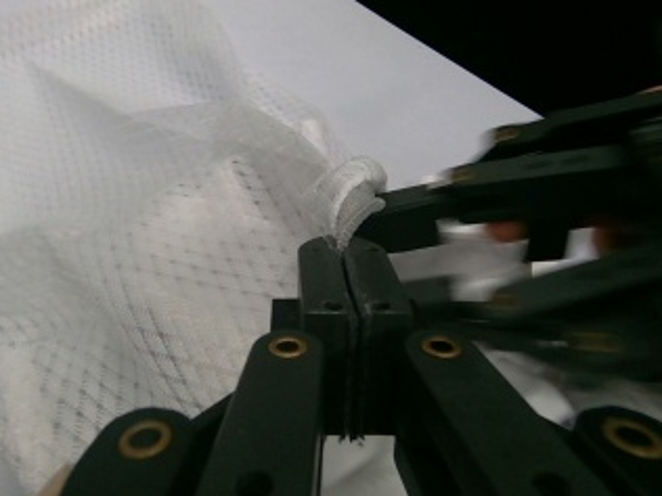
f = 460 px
**Question:** distance the spot at x=53, y=88 and the spot at x=133, y=245
Measure in centimeters. Tell me briefly.
**Answer:** Best guess: 12.9 centimetres.

**Question:** Give the depth of the spot at x=53, y=88 relative to the camera. Measure in centimeters. Tell me briefly.
**Answer:** About 25.1 centimetres from the camera.

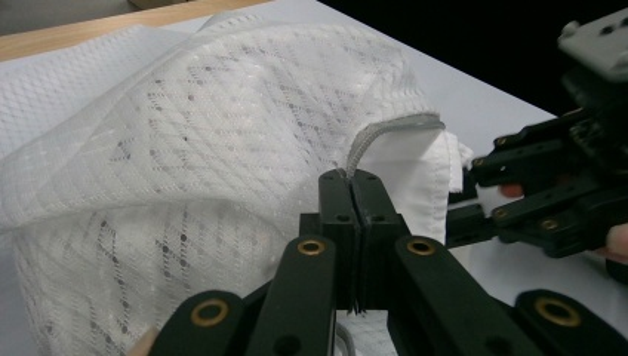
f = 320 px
**Question:** distance the spot at x=590, y=270 and the spot at x=516, y=246
Measure in centimeters. Tell me briefly.
**Answer:** Best guess: 4.9 centimetres.

**Question:** Give the depth of the spot at x=590, y=270 relative to the camera. Measure in centimeters. Tell me briefly.
**Answer:** About 21.2 centimetres from the camera.

